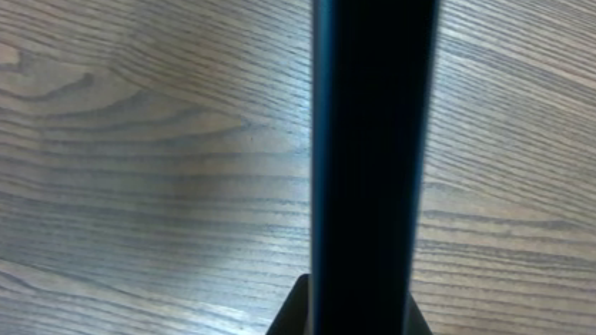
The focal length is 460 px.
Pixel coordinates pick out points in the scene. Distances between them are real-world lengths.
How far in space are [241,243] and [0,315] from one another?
15.0 centimetres

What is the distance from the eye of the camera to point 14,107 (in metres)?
0.27

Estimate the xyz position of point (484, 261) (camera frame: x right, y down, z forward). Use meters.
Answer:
(0.130, 0.066, 0.318)

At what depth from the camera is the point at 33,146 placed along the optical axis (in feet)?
0.92

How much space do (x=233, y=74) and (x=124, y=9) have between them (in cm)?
7.0

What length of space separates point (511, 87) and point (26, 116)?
0.30 m

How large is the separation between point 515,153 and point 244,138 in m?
0.18

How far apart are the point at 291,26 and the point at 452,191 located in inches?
5.93

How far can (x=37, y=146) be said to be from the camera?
0.28 meters

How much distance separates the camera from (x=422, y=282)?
318 mm

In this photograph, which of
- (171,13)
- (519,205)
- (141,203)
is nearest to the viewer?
(171,13)

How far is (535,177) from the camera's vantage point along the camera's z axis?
0.31 metres

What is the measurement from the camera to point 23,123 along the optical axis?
0.28 metres

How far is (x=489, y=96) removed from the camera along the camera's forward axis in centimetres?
29.3

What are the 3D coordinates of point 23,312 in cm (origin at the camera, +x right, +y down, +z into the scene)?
(-16.6, 8.8, 30.0)

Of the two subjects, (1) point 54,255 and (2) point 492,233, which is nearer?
(1) point 54,255

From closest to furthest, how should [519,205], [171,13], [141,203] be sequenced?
1. [171,13]
2. [141,203]
3. [519,205]

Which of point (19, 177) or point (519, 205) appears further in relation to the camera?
point (519, 205)

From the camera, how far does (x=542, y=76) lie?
11.53 inches

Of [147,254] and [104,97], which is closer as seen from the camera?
[104,97]

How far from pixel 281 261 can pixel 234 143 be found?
0.08 m

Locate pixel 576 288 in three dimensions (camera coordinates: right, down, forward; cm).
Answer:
(20.5, 8.9, 33.0)

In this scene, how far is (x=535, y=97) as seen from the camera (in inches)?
11.65
